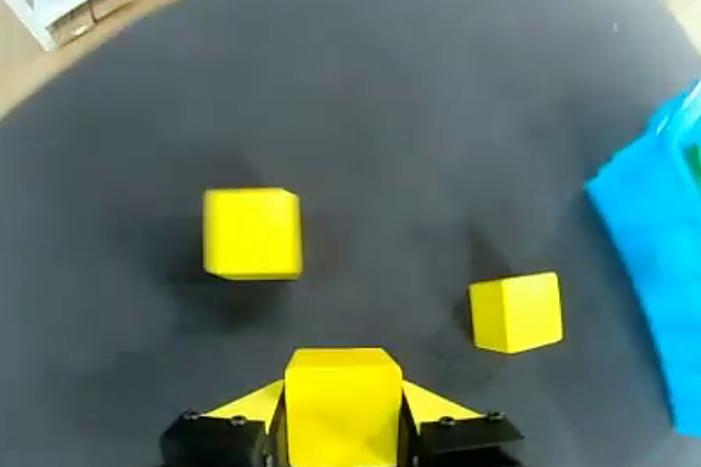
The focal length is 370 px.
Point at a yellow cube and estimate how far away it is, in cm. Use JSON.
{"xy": [252, 226], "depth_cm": 12.7}
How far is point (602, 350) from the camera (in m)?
0.172
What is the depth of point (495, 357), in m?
0.163
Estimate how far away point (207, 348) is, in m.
0.148
